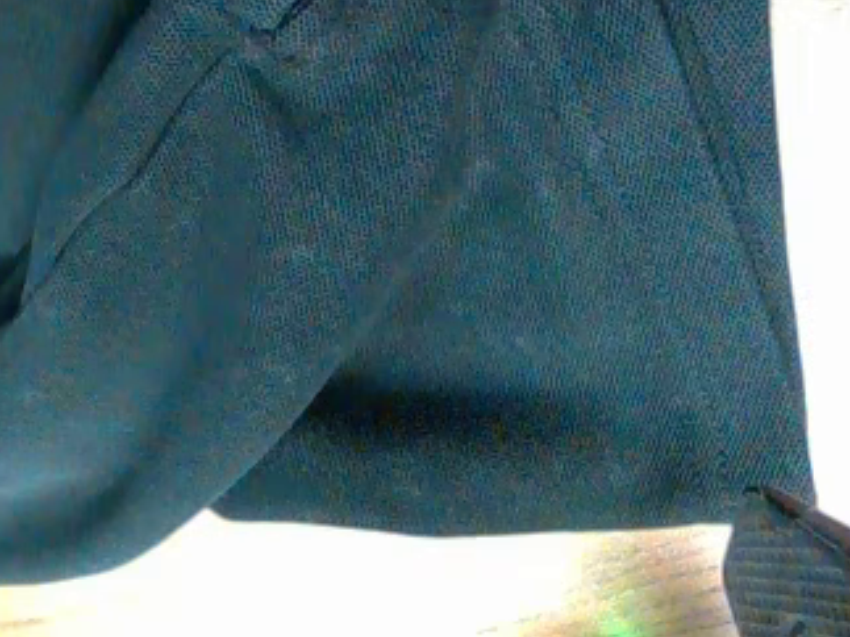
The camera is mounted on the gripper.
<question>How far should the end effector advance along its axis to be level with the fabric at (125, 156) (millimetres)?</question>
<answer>Something like 67 mm.</answer>
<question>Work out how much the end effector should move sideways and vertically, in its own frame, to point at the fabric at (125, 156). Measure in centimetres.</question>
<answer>Shift 3.0 cm left and 2.5 cm up.</answer>
